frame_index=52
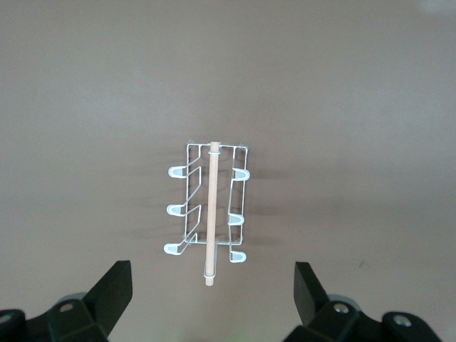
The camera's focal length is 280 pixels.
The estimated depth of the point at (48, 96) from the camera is 0.600m.
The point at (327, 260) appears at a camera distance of 0.663m.
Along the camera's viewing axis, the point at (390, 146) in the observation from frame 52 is 0.623m out.
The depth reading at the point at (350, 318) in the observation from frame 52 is 0.099m.
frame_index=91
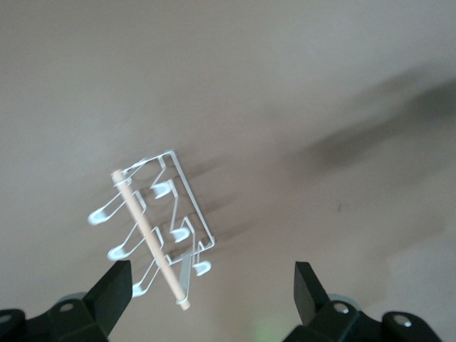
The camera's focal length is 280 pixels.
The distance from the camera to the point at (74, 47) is 0.517m.
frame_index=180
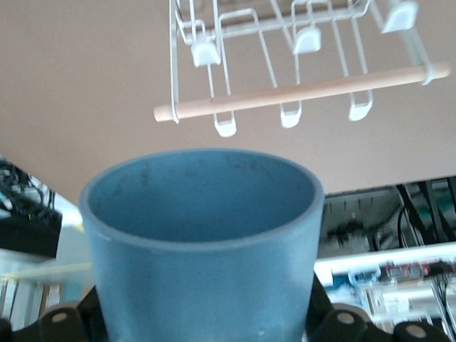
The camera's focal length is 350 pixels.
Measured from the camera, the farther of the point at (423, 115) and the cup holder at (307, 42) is the point at (423, 115).
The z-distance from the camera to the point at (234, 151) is 0.137m.
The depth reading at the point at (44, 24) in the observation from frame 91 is 0.505m.
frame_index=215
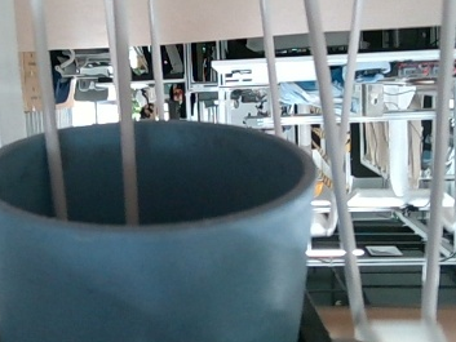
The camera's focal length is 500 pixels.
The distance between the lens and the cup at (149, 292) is 0.084m.
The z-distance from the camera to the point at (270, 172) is 0.130m.
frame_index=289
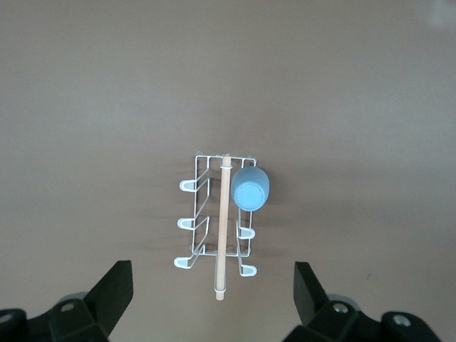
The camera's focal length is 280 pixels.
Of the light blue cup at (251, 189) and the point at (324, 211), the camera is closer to the light blue cup at (251, 189).
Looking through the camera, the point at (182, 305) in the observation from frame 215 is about 0.087m away.
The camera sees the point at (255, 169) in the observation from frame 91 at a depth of 0.599m.
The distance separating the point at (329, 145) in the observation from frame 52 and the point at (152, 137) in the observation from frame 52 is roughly 0.399m.
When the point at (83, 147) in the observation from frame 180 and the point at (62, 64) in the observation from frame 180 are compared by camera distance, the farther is the point at (83, 147) in the observation from frame 180.
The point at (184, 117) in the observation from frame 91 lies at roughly 0.562m from the camera.
